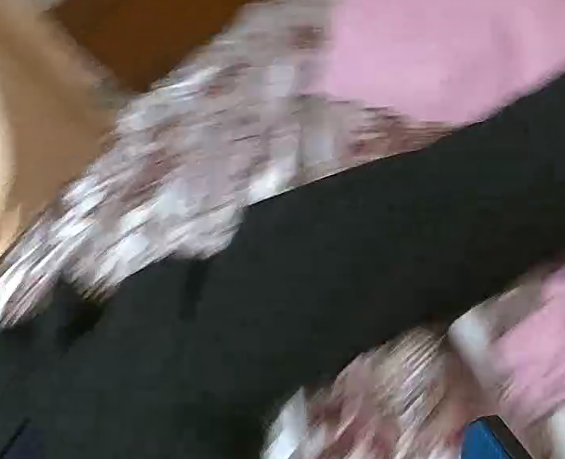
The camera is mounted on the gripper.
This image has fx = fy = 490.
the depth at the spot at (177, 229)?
64.5 centimeters

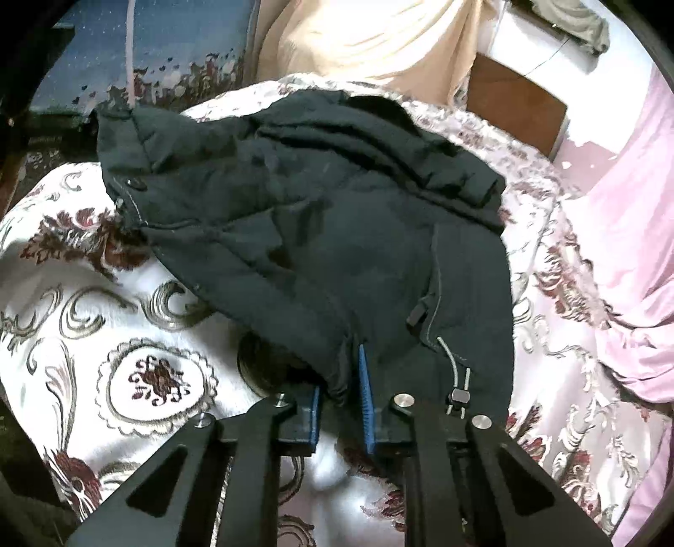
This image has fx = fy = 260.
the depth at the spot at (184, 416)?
9.5 centimeters

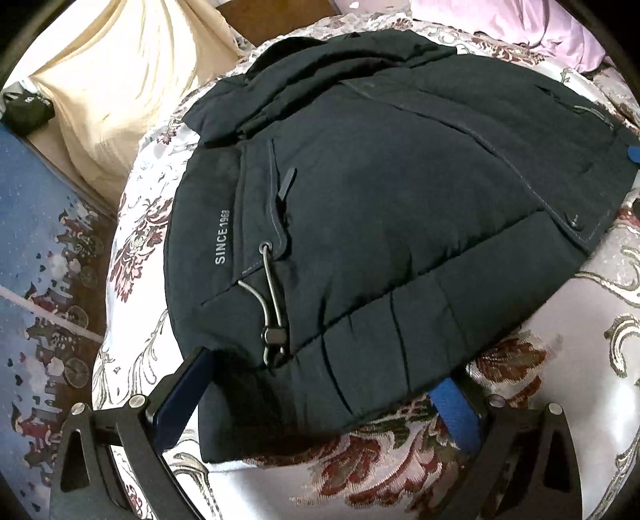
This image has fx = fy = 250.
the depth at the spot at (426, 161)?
12.5 centimeters

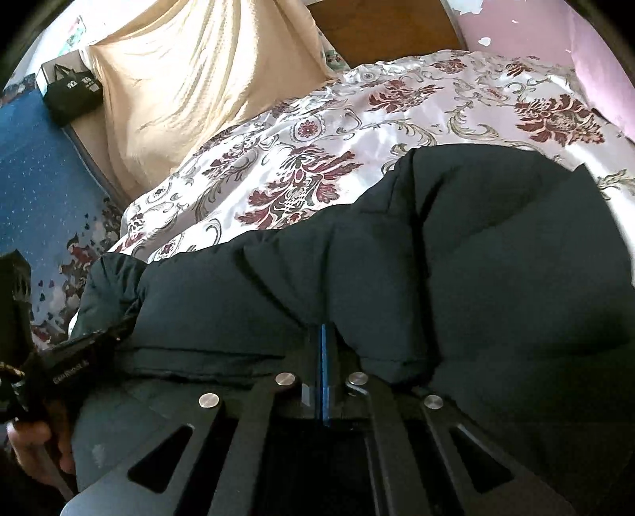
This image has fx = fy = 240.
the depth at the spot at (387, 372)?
8.8 centimeters

